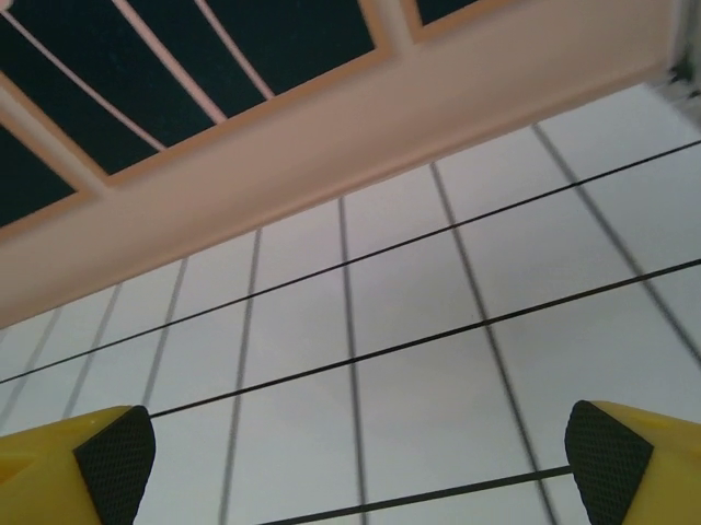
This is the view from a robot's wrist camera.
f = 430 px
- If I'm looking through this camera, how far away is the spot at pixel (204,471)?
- 31.2 cm.
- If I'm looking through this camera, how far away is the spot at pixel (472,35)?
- 37.9 cm.
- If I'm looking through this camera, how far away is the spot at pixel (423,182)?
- 42.0 cm.
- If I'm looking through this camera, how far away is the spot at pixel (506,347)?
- 28.1 cm.
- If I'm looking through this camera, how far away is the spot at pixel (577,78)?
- 40.8 cm.
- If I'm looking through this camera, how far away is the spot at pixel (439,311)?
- 31.9 cm.
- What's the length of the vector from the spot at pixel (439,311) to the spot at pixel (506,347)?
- 5.6 cm.
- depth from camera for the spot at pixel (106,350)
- 45.3 cm.
